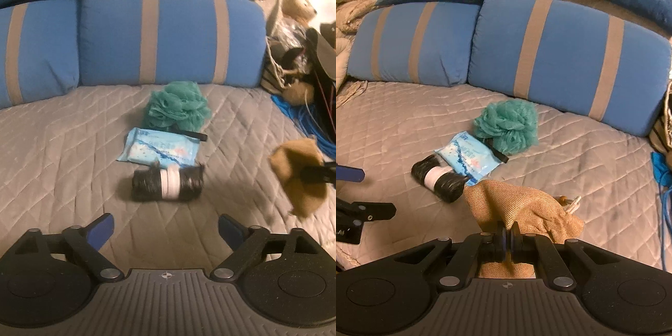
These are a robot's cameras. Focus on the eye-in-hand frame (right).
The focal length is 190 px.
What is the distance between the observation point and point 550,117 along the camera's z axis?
0.459 m

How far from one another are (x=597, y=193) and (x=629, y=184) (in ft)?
0.302

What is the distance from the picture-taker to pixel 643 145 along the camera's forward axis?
0.415 meters

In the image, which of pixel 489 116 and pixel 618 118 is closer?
pixel 489 116

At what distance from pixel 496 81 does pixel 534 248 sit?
508 mm

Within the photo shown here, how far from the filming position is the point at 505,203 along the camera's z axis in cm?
14.0

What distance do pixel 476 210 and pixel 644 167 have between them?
0.408 meters

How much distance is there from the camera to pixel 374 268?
0.187 ft

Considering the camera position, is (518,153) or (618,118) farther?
(618,118)

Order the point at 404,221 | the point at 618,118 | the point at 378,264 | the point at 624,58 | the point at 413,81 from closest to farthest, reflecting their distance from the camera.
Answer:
the point at 378,264 < the point at 404,221 < the point at 624,58 < the point at 618,118 < the point at 413,81

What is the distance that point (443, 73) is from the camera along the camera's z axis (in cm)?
52.8

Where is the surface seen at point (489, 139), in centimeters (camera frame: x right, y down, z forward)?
(-2.6, -5.1, 34.5)

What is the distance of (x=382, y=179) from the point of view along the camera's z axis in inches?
11.62

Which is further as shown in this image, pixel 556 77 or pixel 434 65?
pixel 434 65

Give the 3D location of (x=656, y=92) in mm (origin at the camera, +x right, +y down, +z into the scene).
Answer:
(393, -204, 360)

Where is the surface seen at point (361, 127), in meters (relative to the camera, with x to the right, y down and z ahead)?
(-0.376, -0.113, 0.403)

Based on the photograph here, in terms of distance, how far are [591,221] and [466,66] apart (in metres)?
0.536

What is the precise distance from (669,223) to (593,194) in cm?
18.2

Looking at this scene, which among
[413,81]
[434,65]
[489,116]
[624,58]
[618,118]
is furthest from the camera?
[413,81]

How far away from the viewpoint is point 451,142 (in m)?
0.361

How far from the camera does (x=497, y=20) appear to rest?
42.1 cm

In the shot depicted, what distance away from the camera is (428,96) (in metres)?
0.507

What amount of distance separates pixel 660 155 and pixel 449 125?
53.5 centimetres
